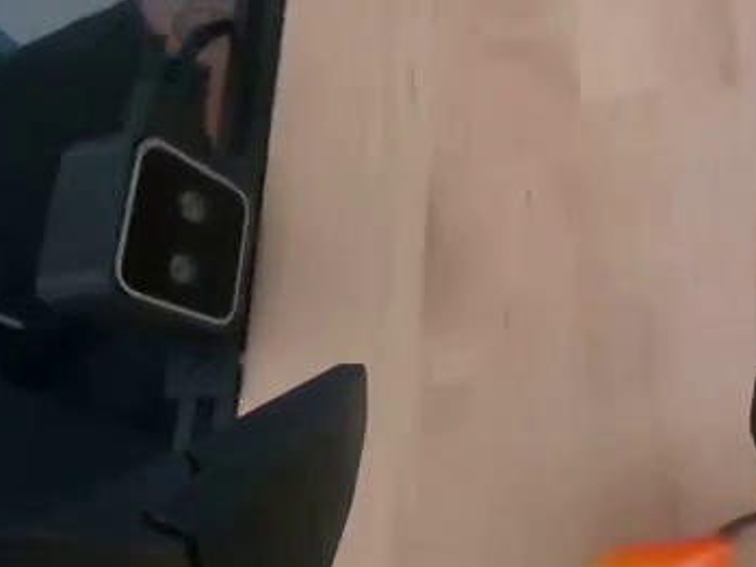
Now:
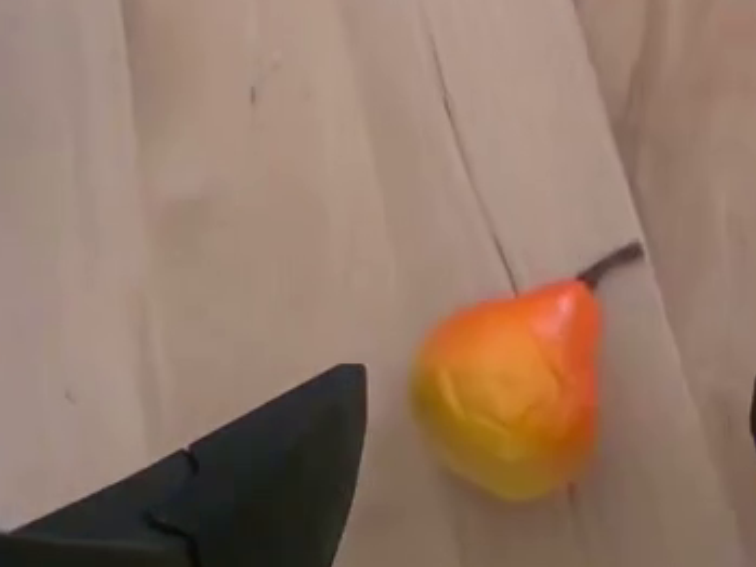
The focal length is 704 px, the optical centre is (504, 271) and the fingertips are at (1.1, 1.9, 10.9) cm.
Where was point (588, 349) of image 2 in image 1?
out of view
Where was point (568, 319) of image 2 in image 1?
out of view
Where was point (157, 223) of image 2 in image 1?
[425, 403]
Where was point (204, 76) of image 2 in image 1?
[475, 295]
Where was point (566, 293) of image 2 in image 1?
[707, 550]
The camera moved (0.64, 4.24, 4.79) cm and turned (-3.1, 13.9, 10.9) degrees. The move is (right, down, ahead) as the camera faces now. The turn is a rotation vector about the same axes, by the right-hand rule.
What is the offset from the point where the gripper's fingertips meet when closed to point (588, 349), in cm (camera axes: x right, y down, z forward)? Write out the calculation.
Same point in image 1: out of view, so can't triangulate
Depth by eye ≈ 10.7 cm
Right of the camera = (x − centre x) × depth ÷ focal length = (588 − 504) × 10.7 ÷ 704 = 1.3 cm
Down from the camera = (y − centre y) × depth ÷ focal length = (349 − 271) × 10.7 ÷ 704 = 1.2 cm
From the fingertips = (right, down, depth) − fingertips = (1.3, 1.2, 10.7) − (1.1, 1.9, 10.9) = (0.2, -0.7, -0.2) cm
Between the fingers? yes
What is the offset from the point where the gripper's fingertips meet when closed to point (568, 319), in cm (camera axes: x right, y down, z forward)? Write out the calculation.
Same point in image 1: out of view, so can't triangulate
Depth by eye ≈ 10.6 cm
Right of the camera = (x − centre x) × depth ÷ focal length = (568 − 504) × 10.6 ÷ 704 = 1.0 cm
Down from the camera = (y − centre y) × depth ÷ focal length = (319 − 271) × 10.6 ÷ 704 = 0.7 cm
From the fingertips = (right, down, depth) − fingertips = (1.0, 0.7, 10.6) − (1.1, 1.9, 10.9) = (-0.1, -1.2, -0.3) cm
Between the fingers? maybe
